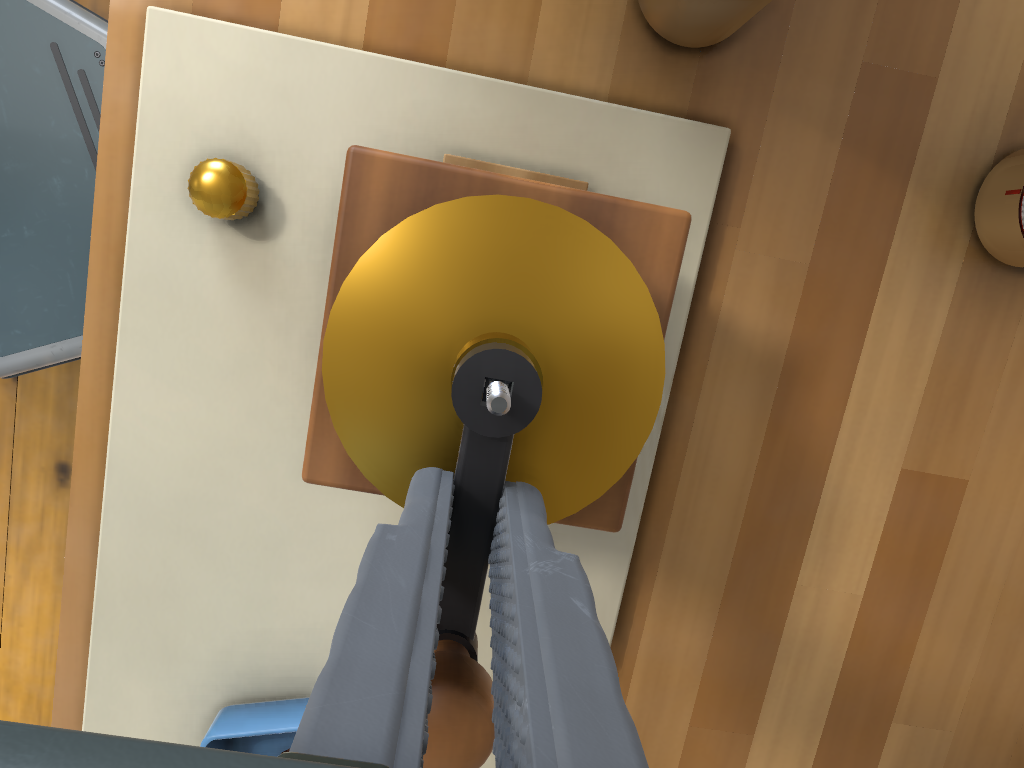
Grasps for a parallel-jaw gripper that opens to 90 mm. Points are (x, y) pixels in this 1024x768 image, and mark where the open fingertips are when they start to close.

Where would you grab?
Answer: [[220, 241], [236, 138]]

